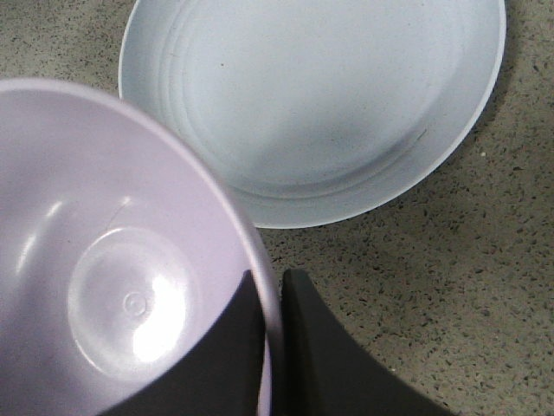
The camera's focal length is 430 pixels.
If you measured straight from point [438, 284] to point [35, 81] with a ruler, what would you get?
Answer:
19.0 centimeters
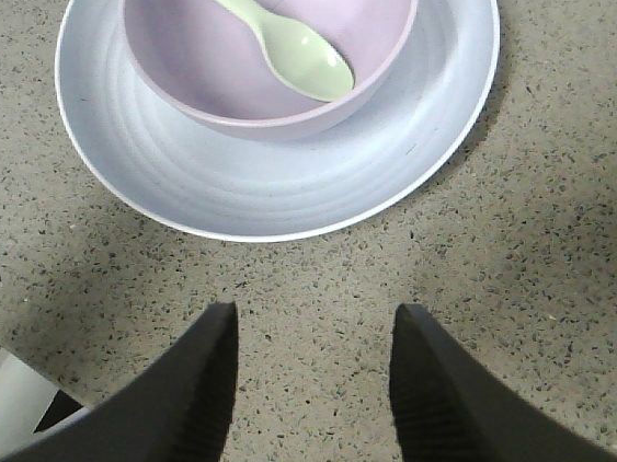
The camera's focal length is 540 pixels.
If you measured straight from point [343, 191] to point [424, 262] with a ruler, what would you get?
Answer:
5.0 centimeters
